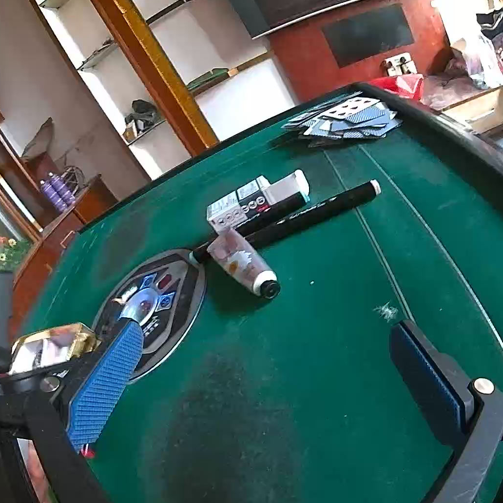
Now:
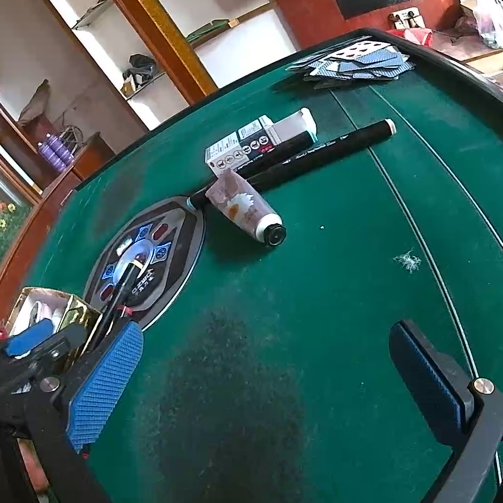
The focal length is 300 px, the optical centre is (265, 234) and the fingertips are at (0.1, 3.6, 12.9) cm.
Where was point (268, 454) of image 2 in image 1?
[264, 477]
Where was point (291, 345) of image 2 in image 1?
[284, 385]
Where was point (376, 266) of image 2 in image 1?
[358, 317]
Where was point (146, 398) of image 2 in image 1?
[154, 430]
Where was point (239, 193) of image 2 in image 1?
[238, 251]
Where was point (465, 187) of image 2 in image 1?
[441, 242]
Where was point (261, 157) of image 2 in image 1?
[258, 216]
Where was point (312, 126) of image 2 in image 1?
[305, 187]
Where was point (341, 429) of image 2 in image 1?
[329, 455]
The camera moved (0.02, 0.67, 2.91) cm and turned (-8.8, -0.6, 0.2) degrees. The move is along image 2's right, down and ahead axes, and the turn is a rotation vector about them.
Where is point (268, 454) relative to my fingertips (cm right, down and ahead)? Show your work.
Same point in image 1: (264, 477)
Lens distortion: too large to triangulate
Depth ≈ 12.8 cm
Right of the camera ≈ 0.2 cm
Down from the camera ≈ 11.7 cm
Offset = (right, down, depth) − fingertips = (0.2, 11.7, 12.8) − (0.1, 3.6, 12.9) = (0.1, 8.1, -0.1) cm
If I closed now, would that point be between the fingertips? no
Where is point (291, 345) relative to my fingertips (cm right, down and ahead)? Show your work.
Same point in image 1: (284, 385)
Lens distortion: too large to triangulate
Depth ≈ 16.6 cm
Right of the camera ≈ 1.5 cm
Down from the camera ≈ 6.5 cm
Offset = (right, down, depth) − fingertips = (1.5, 6.5, 16.6) − (0.1, 3.6, 12.9) = (1.4, 2.9, 3.7) cm
If I closed now, would that point be between the fingertips? no
